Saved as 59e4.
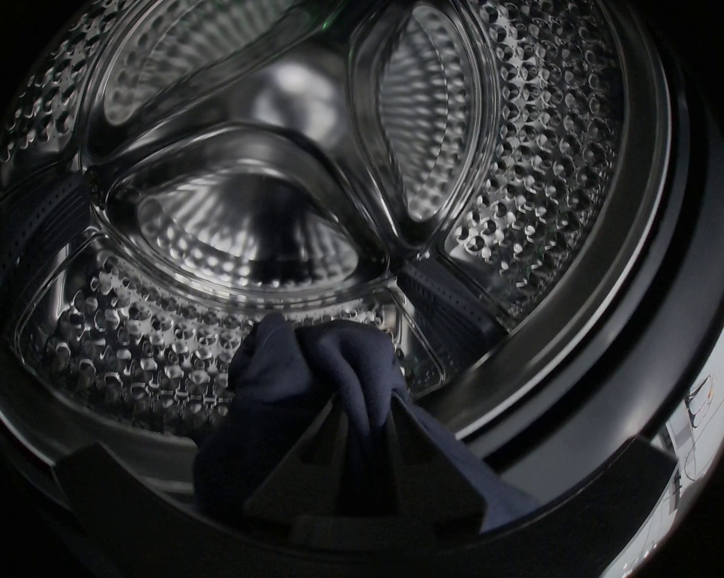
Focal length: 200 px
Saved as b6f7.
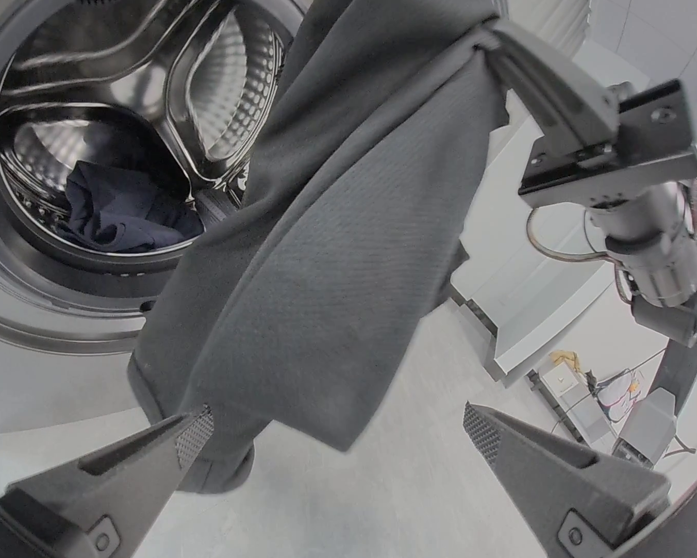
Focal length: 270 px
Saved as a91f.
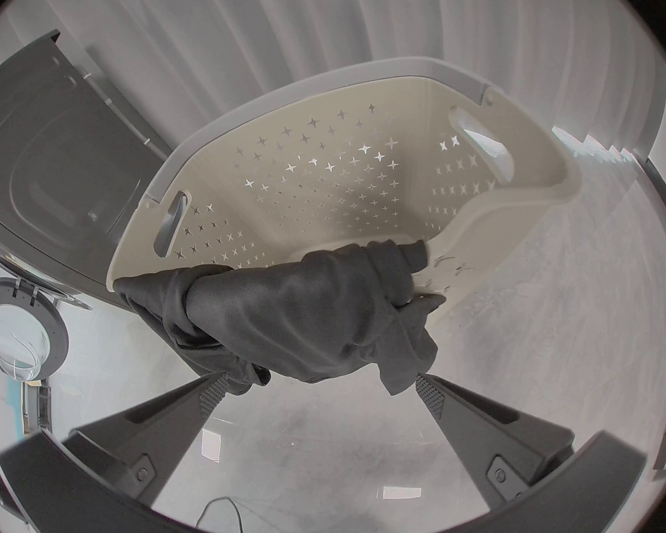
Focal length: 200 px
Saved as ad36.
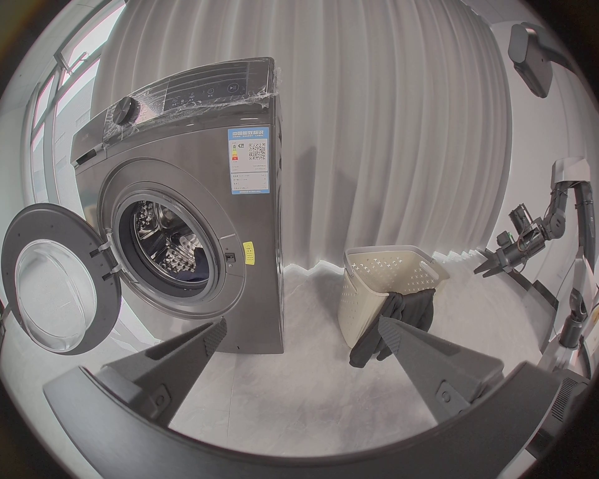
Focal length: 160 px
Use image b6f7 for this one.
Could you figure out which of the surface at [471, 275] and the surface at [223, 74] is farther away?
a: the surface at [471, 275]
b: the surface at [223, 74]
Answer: a
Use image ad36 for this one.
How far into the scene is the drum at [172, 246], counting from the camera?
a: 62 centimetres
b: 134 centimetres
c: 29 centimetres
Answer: a
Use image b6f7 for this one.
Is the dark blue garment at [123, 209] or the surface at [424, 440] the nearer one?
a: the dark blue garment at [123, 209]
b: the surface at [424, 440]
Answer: a
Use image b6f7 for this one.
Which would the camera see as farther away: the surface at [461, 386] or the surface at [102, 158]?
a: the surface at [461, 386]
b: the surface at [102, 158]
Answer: a
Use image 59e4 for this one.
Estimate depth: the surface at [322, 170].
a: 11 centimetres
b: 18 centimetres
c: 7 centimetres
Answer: b
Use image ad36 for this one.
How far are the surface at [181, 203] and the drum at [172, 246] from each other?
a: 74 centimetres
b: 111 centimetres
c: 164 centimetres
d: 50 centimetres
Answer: d
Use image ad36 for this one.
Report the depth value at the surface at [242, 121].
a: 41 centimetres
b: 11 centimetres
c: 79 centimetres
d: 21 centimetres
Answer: d
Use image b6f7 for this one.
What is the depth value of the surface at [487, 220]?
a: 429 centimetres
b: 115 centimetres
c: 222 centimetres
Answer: c
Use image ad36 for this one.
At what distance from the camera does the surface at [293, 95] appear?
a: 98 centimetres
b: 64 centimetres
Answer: b
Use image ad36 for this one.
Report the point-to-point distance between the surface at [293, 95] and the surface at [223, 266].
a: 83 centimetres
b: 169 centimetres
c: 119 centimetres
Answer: a
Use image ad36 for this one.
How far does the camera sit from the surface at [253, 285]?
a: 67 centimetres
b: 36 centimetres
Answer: b
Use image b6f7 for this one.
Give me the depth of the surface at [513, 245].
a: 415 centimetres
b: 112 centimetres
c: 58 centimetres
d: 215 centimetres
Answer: d
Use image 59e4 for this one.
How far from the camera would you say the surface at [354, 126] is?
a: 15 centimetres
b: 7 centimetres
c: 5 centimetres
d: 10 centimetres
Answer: a
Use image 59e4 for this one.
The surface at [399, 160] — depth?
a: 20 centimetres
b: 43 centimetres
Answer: a
